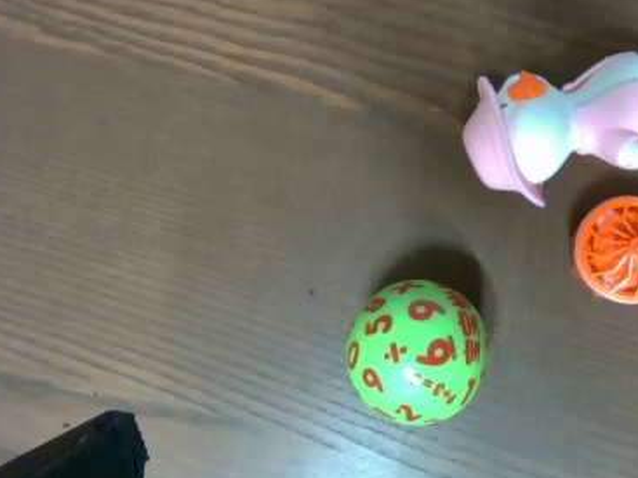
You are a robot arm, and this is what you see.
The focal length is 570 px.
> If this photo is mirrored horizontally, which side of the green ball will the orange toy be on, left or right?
Left
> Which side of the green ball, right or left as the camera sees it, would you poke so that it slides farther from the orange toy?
Right
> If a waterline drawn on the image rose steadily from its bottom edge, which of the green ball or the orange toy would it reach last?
The orange toy
